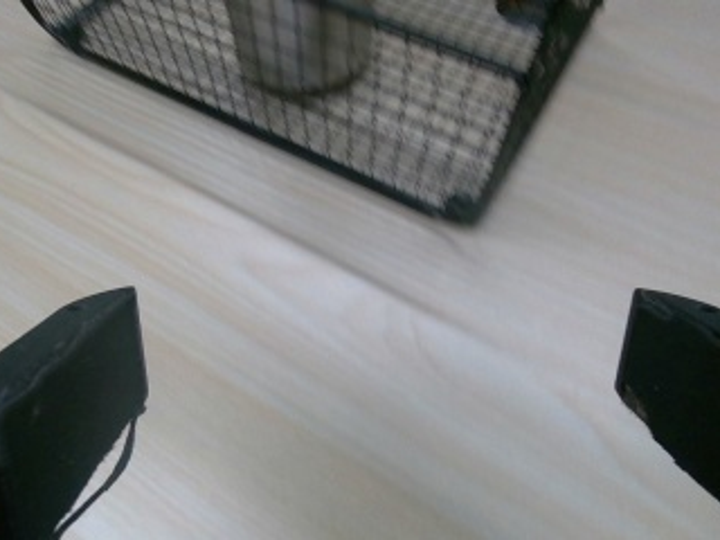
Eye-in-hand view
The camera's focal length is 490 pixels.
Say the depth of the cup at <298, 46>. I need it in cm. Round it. Approximately 26cm.
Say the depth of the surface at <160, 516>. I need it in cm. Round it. Approximately 20cm.
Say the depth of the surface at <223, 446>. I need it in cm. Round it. Approximately 21cm.
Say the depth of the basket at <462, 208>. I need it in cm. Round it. Approximately 26cm.
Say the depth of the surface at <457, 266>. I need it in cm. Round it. Approximately 25cm.
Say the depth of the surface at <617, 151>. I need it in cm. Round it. Approximately 29cm.
